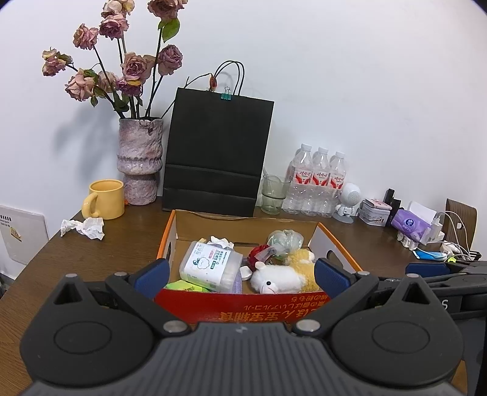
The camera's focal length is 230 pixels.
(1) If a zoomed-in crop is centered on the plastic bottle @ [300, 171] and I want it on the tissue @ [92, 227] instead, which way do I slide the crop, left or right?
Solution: left
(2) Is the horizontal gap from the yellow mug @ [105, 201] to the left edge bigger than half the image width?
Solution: no
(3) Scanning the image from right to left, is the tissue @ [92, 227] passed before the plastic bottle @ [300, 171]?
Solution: no
